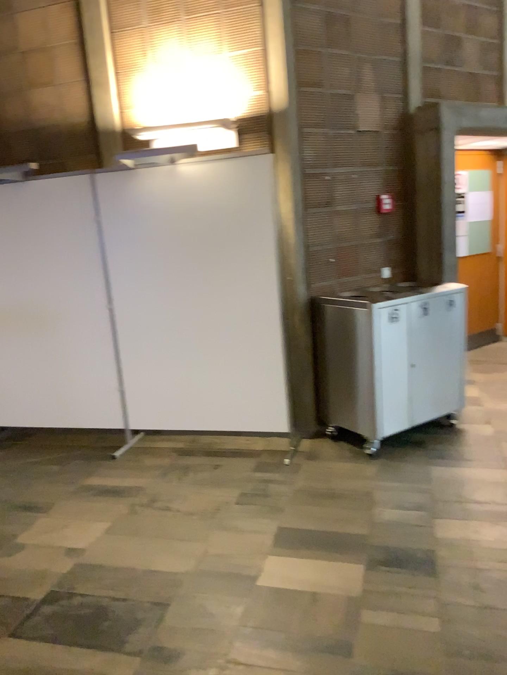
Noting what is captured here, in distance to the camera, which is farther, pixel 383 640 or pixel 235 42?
pixel 235 42

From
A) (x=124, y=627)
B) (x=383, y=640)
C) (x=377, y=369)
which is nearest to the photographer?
(x=383, y=640)

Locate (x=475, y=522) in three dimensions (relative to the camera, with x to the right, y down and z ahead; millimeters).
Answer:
(1090, 922, 2764)

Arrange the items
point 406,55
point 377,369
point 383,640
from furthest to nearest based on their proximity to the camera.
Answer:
point 406,55 → point 377,369 → point 383,640

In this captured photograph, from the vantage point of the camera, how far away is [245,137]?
11.9 feet

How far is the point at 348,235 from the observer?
4.00 m

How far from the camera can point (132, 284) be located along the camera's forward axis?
3.82 meters

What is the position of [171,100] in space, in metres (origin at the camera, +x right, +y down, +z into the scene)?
(-0.55, -1.57, 3.73)

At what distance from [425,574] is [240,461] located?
5.01 feet

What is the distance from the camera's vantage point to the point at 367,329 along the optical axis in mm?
3377

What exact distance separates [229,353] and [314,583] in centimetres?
170

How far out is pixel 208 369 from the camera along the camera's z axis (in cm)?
381

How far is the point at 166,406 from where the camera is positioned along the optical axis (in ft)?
13.0

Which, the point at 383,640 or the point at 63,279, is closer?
the point at 383,640

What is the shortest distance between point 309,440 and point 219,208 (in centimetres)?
170

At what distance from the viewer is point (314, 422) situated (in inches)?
159

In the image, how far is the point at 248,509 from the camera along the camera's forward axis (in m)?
3.05

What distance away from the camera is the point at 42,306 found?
4051 mm

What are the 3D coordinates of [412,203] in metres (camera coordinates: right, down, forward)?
(1.20, -1.01, 4.28)

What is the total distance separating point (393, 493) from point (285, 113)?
239cm

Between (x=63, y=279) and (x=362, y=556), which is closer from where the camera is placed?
(x=362, y=556)

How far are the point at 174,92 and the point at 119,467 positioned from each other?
8.24 ft

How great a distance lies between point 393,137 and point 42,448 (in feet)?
11.4
